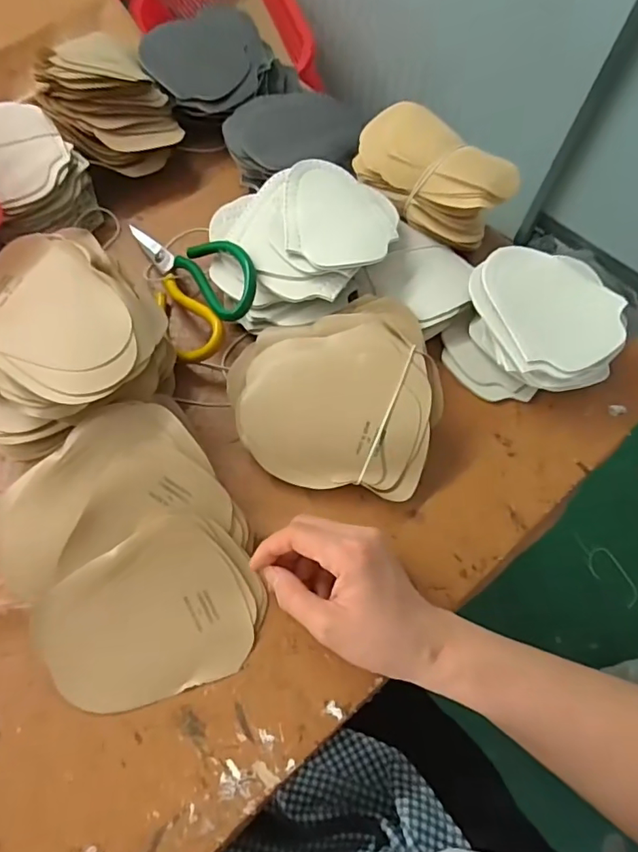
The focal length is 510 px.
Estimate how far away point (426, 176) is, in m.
0.45
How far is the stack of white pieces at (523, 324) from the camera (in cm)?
44.7
